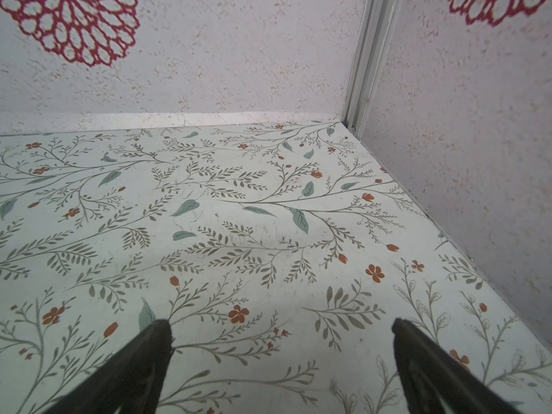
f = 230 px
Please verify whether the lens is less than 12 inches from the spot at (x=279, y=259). Yes
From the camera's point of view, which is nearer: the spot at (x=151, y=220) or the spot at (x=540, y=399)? The spot at (x=540, y=399) is in front.
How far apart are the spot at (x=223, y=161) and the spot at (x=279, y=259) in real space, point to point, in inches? Around 6.9 inches, point to point.
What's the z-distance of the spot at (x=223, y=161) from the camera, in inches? Around 13.3 inches.
